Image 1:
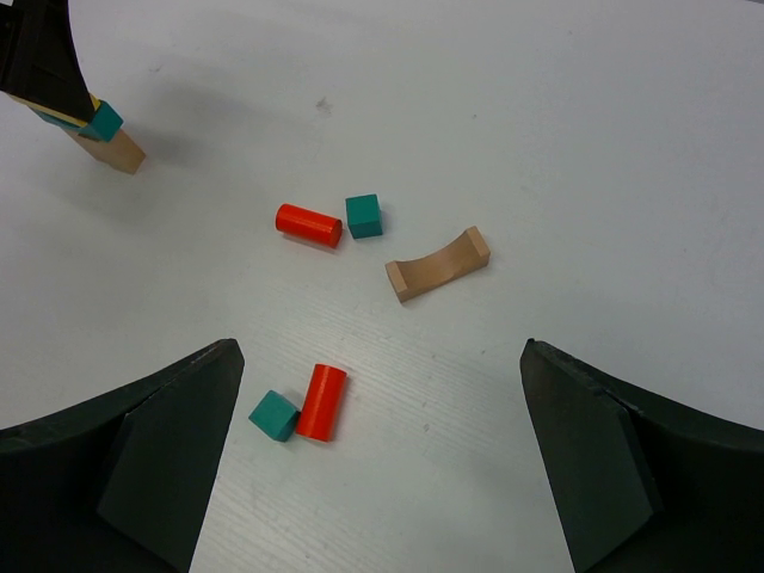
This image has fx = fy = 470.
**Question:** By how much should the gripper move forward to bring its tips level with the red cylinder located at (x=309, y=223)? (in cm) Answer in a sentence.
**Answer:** Only counting the approach direction, the red cylinder located at (x=309, y=223) is forward of the fingertip plane by 19.5 centimetres.

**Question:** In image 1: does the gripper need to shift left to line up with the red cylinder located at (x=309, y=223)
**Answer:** yes

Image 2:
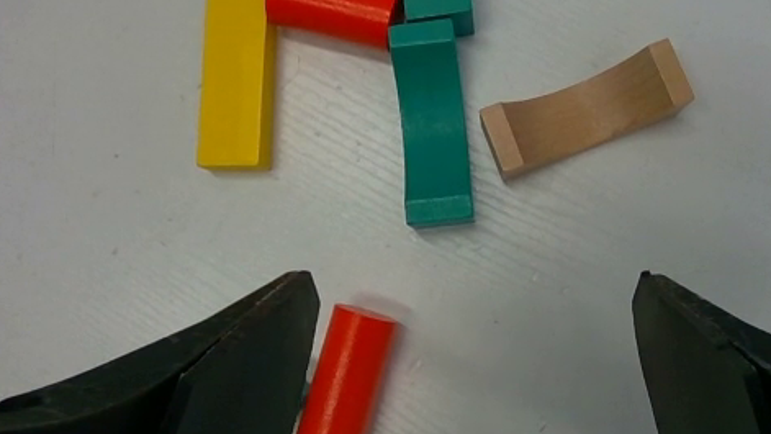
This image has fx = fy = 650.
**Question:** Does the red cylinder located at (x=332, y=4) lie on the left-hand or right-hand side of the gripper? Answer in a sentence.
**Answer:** For alignment with the red cylinder located at (x=332, y=4), the direction of travel is left.

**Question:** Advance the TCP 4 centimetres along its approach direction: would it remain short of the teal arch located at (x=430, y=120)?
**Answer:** yes

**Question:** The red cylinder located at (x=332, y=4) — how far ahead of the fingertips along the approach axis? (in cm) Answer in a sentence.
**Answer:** Along where the gripper points, the separation between its tips and the red cylinder located at (x=332, y=4) is 13.1 centimetres.

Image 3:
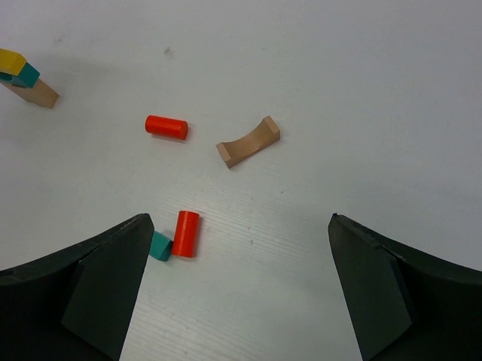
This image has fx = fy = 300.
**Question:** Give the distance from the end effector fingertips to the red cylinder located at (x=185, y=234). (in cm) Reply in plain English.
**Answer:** Distance from the fingertips to the red cylinder located at (x=185, y=234): 18.9 centimetres.

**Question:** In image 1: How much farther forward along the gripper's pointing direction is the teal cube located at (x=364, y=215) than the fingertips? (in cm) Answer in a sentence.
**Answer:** Looking down the gripper's axis, the fingertips are behind the teal cube located at (x=364, y=215) by 19.8 centimetres.

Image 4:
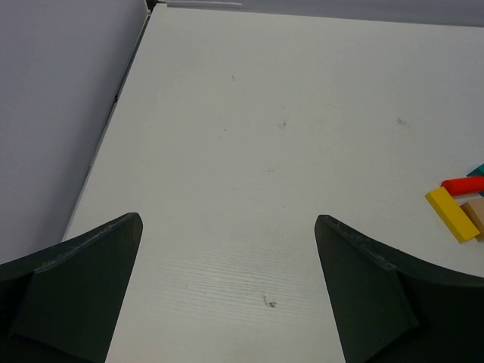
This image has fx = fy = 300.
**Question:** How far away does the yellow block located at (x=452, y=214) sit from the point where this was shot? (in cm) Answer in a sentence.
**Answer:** Looking through the camera, the yellow block located at (x=452, y=214) is about 39.3 centimetres away.

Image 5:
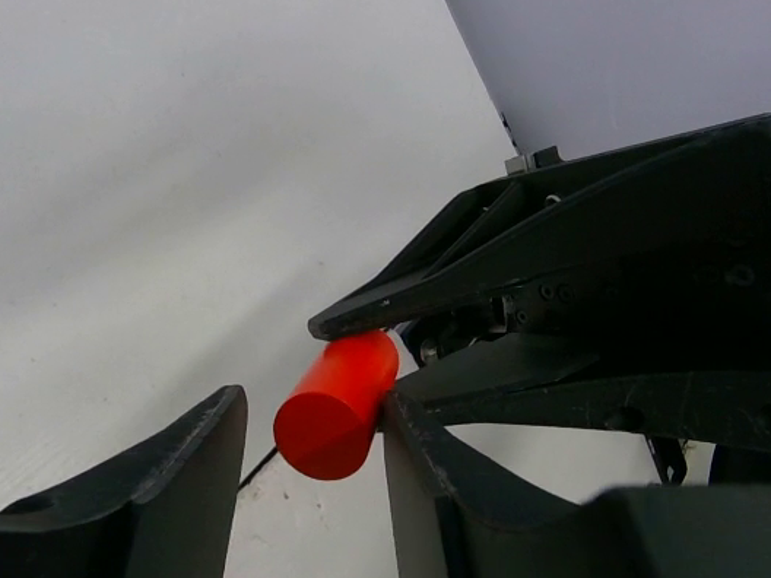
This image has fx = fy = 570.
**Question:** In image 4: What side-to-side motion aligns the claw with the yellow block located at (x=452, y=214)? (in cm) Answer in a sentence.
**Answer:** The sideways correction needed to align the end effector with the yellow block located at (x=452, y=214) is 29.2 centimetres right.

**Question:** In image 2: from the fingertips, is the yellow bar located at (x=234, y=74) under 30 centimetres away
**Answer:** yes

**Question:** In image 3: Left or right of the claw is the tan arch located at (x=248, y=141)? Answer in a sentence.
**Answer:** The tan arch located at (x=248, y=141) lies to the gripper's right.

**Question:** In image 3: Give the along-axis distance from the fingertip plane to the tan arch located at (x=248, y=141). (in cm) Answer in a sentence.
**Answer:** Along where the gripper points, the separation between its tips and the tan arch located at (x=248, y=141) is 19.3 centimetres.

